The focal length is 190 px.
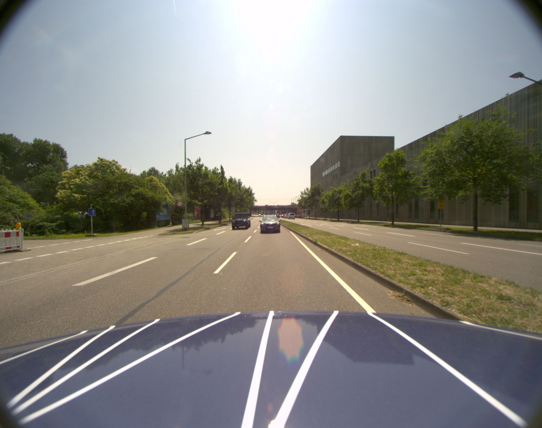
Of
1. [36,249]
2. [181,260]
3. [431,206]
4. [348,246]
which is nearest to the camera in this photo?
[181,260]

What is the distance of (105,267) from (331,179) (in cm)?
7111

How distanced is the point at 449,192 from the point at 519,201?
8.20 metres

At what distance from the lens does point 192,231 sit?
19.4 meters

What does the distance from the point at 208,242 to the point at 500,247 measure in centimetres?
1562

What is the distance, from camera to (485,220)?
21263mm

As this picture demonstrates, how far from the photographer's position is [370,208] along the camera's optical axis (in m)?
44.4

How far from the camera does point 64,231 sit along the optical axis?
1812 centimetres

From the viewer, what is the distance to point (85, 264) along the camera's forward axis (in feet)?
23.5

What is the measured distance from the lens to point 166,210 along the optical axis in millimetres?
31483

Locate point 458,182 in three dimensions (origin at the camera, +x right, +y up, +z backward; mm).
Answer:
(16119, 2897, -16438)

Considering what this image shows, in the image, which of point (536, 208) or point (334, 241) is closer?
point (334, 241)

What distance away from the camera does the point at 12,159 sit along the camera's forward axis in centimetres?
6476

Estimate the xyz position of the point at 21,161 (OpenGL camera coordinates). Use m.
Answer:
(-86.78, 19.08, -66.02)

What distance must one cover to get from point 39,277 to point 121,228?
69.4 ft

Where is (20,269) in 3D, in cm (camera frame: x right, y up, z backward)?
(-889, -186, -672)

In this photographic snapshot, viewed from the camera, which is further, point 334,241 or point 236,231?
point 236,231

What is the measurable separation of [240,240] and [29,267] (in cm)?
884

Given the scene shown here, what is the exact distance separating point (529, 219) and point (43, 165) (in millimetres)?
127267

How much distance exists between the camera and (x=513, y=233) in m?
15.3

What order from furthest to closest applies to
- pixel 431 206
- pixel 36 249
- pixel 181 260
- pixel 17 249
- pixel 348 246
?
pixel 431 206
pixel 36 249
pixel 17 249
pixel 348 246
pixel 181 260

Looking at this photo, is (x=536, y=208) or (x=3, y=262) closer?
(x=3, y=262)

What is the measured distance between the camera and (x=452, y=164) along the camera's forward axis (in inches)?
635
